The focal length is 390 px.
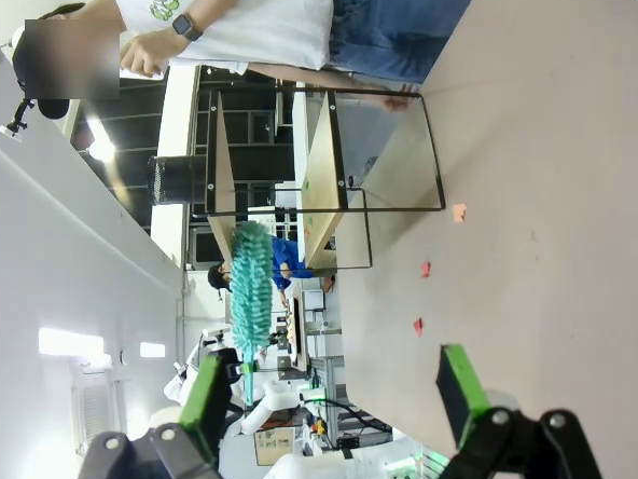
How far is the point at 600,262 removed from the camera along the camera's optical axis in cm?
26.0

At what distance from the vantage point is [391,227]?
78.5 centimetres

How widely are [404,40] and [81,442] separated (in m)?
3.070

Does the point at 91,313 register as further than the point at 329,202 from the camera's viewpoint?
Yes

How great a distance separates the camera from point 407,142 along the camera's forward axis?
67.8 cm

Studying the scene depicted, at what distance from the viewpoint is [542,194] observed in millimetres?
336

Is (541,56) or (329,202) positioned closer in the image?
(541,56)

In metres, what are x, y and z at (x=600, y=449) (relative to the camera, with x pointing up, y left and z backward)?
(-0.175, -0.240, -0.231)

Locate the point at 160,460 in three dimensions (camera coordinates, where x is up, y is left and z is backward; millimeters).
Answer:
(-62, 45, -91)

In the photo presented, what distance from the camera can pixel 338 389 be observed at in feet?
8.618

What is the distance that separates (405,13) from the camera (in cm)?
63.9

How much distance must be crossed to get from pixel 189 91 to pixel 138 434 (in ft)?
16.278

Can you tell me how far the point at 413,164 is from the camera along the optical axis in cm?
65.9

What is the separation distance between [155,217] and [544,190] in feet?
17.912

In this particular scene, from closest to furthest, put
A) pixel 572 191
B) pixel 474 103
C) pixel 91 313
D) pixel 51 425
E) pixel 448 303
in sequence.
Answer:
pixel 572 191 < pixel 474 103 < pixel 448 303 < pixel 51 425 < pixel 91 313

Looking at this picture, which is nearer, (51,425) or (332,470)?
(332,470)

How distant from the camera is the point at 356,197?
3.479 feet

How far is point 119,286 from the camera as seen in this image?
11.134ft

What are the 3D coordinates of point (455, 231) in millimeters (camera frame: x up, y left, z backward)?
(12, -191, -521)

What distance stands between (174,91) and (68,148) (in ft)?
12.069

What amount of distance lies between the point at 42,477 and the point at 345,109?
116.80 inches

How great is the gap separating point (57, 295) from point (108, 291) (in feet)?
2.973

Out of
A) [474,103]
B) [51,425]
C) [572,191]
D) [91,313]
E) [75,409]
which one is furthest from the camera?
[91,313]
